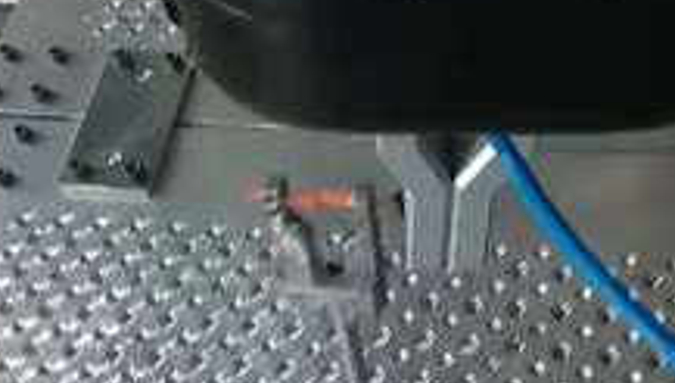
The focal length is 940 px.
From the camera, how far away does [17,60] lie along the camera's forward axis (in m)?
0.562

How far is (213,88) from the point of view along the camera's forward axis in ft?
1.739

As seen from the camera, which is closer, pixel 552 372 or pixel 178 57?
pixel 552 372

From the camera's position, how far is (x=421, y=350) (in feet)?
1.368

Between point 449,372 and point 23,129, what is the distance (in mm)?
273

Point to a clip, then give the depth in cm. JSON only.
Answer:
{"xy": [334, 284], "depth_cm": 30.2}

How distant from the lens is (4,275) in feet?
1.541

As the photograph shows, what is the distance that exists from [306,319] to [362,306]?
13.4 centimetres

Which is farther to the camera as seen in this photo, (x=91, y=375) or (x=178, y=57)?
(x=178, y=57)

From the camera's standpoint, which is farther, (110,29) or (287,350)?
(110,29)

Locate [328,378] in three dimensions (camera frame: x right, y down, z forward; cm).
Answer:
(-0.4, 8.3, 42.1)

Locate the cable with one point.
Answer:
(670,350)

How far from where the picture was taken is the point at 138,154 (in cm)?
50.2

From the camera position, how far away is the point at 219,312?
1.451ft

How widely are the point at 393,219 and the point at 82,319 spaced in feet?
0.510

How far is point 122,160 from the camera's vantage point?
1.639ft

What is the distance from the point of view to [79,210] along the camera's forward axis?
489 millimetres

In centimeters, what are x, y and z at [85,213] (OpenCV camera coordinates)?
(-12.8, 1.1, 48.8)

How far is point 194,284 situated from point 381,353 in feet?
0.322
